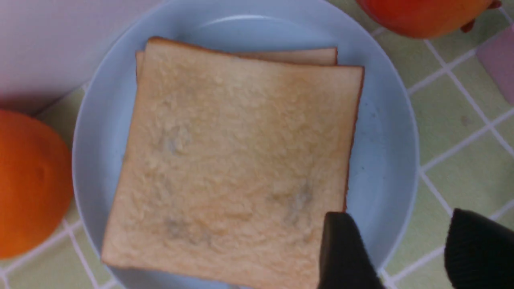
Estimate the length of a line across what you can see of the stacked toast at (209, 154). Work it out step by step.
Actual span ≈ 11.5 cm
Endpoints: (127, 142), (347, 176)
Span in pixels = √((347 − 127)² + (176 − 142)²) = 223 px
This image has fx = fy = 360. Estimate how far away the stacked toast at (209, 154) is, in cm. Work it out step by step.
Distance = focal length × actual span / span in pixels = 360 × 11.5 / 223 = 18.6 cm
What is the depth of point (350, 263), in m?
0.082
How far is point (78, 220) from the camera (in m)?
0.224
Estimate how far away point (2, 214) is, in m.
0.179
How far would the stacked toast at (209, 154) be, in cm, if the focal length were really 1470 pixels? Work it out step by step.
Distance = focal length × actual span / span in pixels = 1470 × 11.5 / 223 = 75.8 cm
